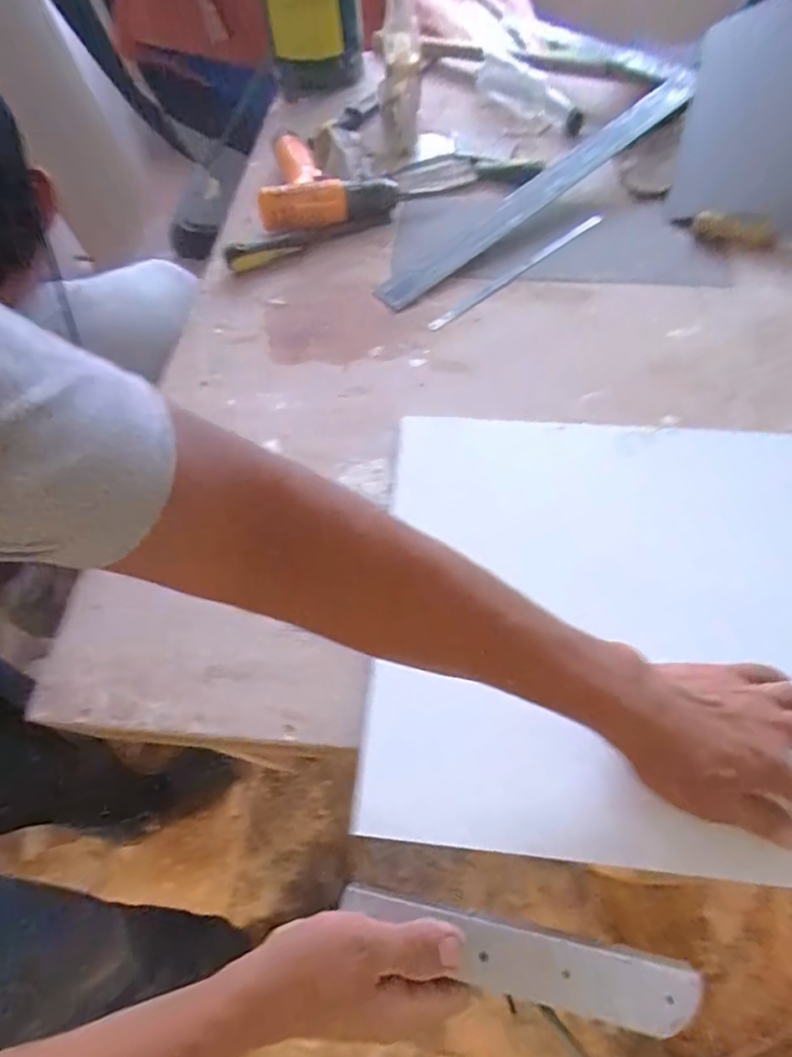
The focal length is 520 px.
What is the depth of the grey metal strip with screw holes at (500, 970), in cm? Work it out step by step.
Opposite edges: (340, 908), (703, 999)
Real size: about 22.5 cm
Apparent size = sqrt((703 - 340)^2 + (999 - 908)^2) = 374 px
Distance from the camera = focal length * real size / apparent size = 520 * 22.5 / 374 = 31.3 cm
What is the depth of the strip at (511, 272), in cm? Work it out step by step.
Opposite edges: (429, 330), (601, 215)
Real size: about 26.6 cm
Apparent size = sqrt((601 - 429)^2 + (330 - 215)^2) = 207 px
Distance from the camera = focal length * real size / apparent size = 520 * 26.6 / 207 = 66.8 cm
